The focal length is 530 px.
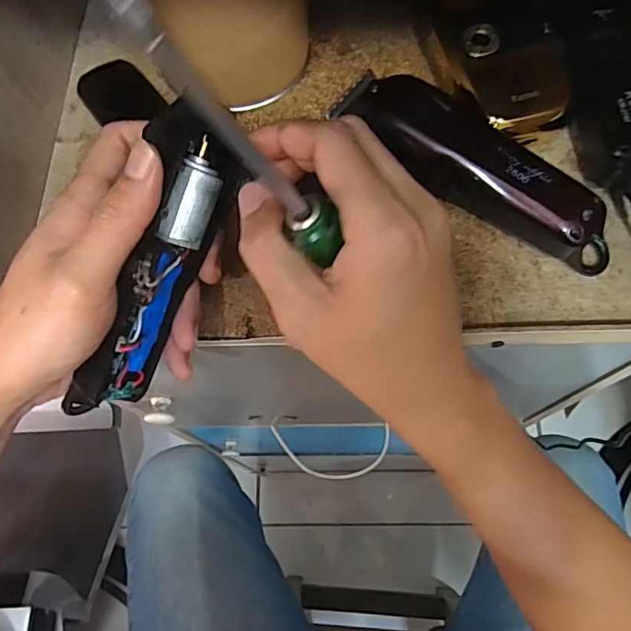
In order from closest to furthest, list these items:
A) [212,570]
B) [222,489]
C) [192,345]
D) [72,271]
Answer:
1. [72,271]
2. [192,345]
3. [212,570]
4. [222,489]

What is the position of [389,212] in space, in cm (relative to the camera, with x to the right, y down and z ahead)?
(2.8, -4.0, 20.2)

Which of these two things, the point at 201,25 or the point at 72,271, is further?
the point at 201,25

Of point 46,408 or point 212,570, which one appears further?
point 46,408

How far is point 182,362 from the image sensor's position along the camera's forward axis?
27.8cm

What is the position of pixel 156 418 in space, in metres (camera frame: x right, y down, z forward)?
(-0.127, 0.082, 0.428)

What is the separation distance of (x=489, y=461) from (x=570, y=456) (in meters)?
0.464

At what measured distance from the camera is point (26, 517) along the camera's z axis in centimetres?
95.2

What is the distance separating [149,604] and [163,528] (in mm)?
76

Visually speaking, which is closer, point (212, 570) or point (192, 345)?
point (192, 345)

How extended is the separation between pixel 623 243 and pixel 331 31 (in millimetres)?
242

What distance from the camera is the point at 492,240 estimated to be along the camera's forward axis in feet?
1.019

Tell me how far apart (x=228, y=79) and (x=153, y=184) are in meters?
0.135

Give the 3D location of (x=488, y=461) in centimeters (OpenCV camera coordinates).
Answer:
(7.9, 6.7, 24.2)

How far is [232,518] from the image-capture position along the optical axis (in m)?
0.630

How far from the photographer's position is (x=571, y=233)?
0.901ft

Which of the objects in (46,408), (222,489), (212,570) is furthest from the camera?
(46,408)

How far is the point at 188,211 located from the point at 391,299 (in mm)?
108

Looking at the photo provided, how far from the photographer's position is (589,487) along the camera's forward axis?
1.981 feet

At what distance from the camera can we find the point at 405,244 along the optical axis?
0.202m

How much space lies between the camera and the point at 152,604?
551mm

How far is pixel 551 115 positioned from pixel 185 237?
22.7 cm

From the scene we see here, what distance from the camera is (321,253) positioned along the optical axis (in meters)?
0.228
